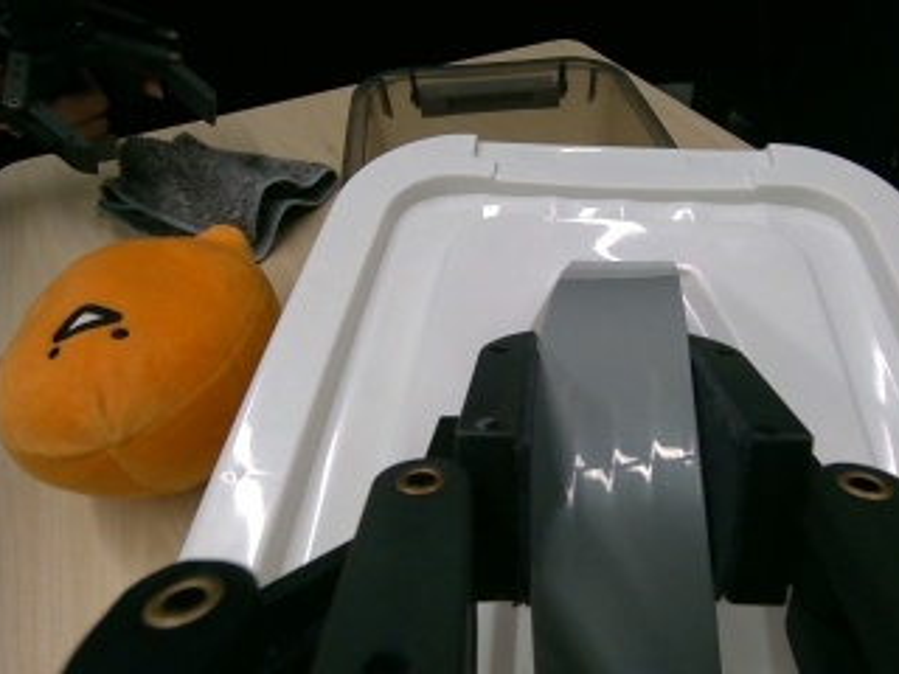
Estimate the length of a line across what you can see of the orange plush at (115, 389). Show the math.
Real size ≈ 12.8 cm
Opposite edges: (71, 490), (184, 236)
Size in the image = √((184 - 71)² + (490 - 236)²) = 278 px
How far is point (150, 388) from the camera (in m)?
0.250
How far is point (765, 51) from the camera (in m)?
1.579
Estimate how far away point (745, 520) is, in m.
0.070
